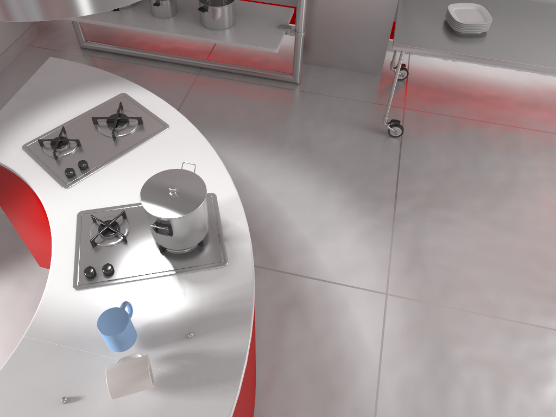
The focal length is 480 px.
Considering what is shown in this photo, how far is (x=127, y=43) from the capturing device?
375 cm

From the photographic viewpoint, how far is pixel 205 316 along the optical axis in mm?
1358

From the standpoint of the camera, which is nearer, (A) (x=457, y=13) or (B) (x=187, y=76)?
(A) (x=457, y=13)

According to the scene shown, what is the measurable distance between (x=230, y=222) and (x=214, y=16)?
199cm

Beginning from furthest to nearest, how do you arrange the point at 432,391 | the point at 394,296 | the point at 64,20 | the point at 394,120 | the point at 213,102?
the point at 64,20 > the point at 213,102 > the point at 394,120 > the point at 394,296 > the point at 432,391

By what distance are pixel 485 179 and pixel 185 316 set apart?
226cm

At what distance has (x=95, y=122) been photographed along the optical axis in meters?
1.83

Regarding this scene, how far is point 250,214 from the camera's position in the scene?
272 centimetres

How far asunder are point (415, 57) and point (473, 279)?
1.99 metres

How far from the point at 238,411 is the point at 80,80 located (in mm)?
1489

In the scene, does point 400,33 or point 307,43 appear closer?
point 400,33

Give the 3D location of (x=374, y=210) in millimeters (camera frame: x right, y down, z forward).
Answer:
(556, 14, 2761)

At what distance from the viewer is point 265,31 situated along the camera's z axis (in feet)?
10.4

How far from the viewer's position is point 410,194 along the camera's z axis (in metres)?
2.85

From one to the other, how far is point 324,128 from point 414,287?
1.25 m

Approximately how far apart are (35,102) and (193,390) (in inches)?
53.1

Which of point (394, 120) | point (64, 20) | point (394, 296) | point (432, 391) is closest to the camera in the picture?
point (432, 391)

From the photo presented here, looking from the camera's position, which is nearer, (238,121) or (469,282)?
(469,282)

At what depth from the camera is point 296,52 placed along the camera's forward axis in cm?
328

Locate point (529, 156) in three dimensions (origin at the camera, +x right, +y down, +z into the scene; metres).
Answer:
(1.61, -0.33, 3.09)

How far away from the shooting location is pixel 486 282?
2483 millimetres

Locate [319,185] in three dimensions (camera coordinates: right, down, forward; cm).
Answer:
(25, -14, 287)

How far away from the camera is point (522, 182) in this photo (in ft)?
9.65
